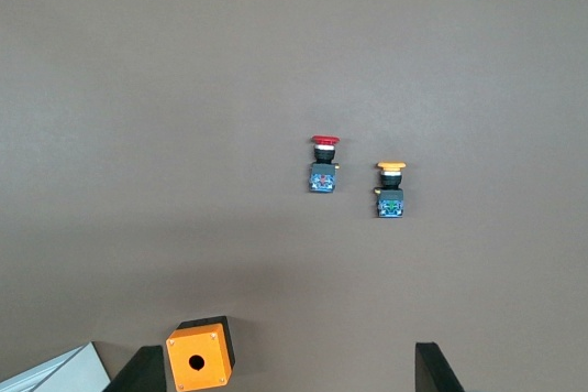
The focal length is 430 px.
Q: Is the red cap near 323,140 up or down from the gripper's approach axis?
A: up
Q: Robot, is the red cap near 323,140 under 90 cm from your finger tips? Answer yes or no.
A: yes
